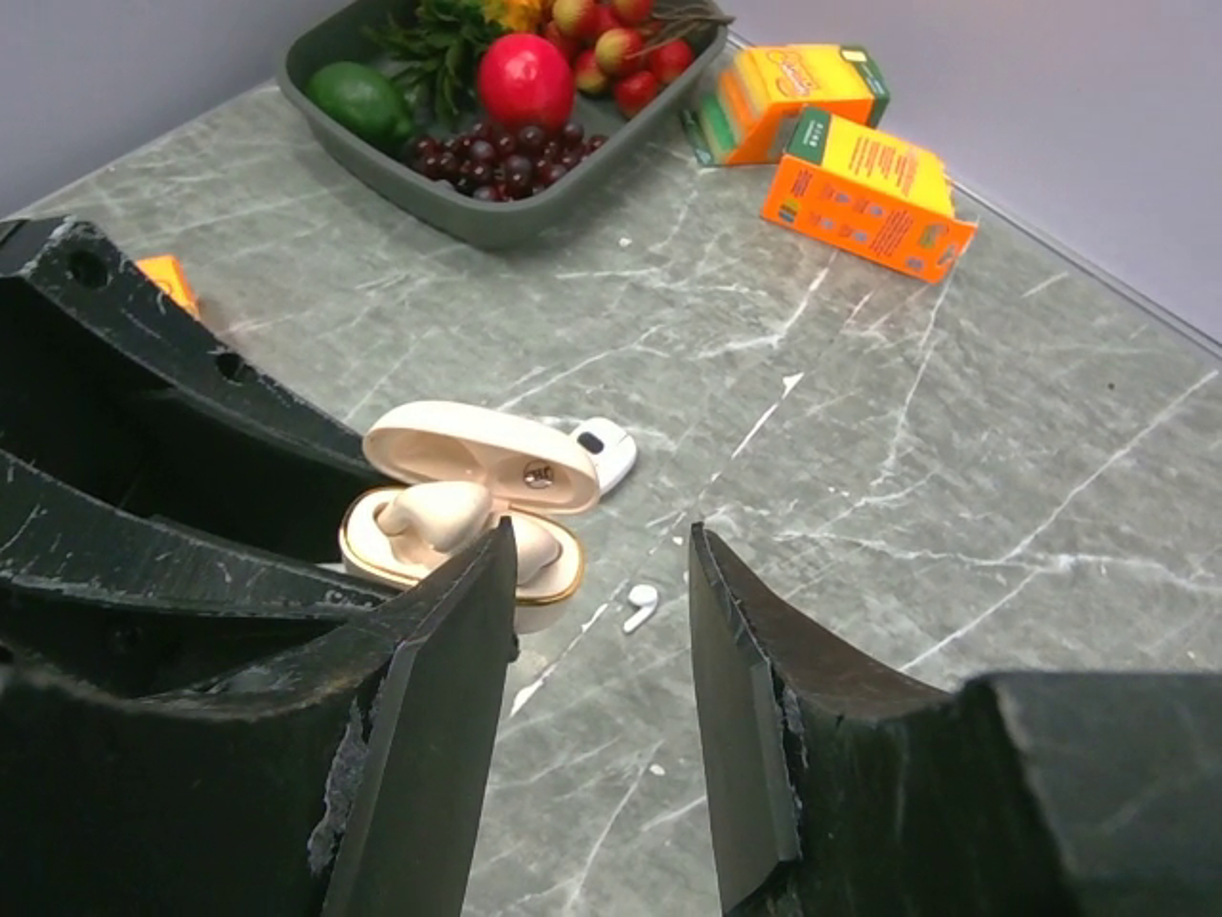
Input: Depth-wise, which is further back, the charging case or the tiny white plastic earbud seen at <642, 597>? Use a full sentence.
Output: Comparing the tiny white plastic earbud seen at <642, 597> and the charging case, the more distant object is the tiny white plastic earbud.
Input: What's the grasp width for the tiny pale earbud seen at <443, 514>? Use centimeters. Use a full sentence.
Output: To grasp the tiny pale earbud seen at <443, 514>, the gripper must open about 1.4cm.
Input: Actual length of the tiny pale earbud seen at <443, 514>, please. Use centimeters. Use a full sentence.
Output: In the real world, the longest dimension of the tiny pale earbud seen at <443, 514> is about 2.5cm.
